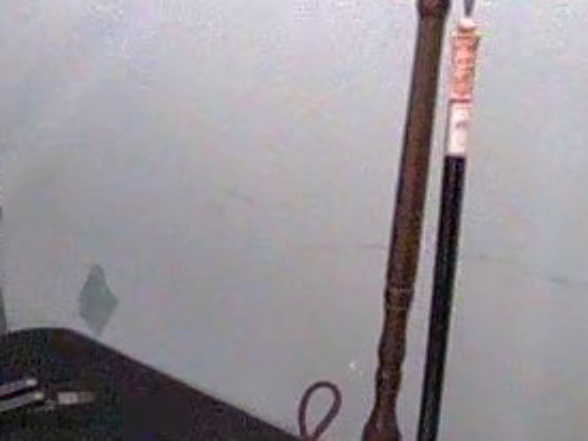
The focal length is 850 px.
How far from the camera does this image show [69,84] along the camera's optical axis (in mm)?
804

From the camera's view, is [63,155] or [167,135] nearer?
[167,135]

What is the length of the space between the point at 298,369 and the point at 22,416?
0.973 ft

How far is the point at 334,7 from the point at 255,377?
0.301 metres

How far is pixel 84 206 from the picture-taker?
0.827 metres

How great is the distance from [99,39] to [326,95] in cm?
26.6

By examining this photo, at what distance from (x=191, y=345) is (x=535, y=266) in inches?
13.78

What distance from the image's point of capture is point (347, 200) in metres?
0.596

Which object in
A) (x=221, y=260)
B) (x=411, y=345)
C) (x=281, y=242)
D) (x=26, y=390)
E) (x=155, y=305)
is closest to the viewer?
(x=26, y=390)

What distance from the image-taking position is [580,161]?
476 millimetres

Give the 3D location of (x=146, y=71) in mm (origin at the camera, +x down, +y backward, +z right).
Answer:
(-123, -723, -125)

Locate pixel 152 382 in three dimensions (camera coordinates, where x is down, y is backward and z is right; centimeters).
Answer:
(14.8, -75.7, -13.0)

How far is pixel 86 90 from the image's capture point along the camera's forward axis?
2.584ft

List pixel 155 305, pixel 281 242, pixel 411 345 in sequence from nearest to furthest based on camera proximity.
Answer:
pixel 411 345 → pixel 281 242 → pixel 155 305

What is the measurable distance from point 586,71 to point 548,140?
4.1 cm

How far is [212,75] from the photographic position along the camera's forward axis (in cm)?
66.8

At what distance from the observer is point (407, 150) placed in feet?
1.176

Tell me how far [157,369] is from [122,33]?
304 mm

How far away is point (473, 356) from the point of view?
543mm

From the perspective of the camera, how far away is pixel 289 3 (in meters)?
0.602

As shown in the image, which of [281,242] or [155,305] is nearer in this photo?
[281,242]

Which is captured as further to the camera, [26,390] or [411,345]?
[411,345]

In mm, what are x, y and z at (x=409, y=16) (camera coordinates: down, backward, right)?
(-123, -538, 70)
